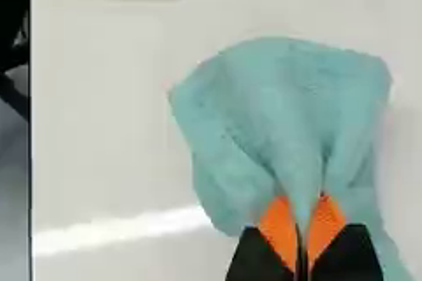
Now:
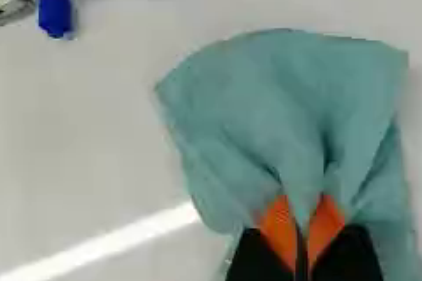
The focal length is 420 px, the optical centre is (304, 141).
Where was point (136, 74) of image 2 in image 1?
out of view
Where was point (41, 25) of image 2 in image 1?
out of view
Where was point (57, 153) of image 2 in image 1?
[280, 33]
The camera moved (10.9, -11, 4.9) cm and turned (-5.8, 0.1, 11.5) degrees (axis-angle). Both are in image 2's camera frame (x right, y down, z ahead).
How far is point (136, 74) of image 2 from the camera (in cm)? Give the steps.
Match in image 1: out of view, so can't triangulate
Depth ≈ 25.0 cm
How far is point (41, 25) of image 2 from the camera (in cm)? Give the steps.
Match in image 1: out of view, so can't triangulate
Depth ≈ 24.8 cm
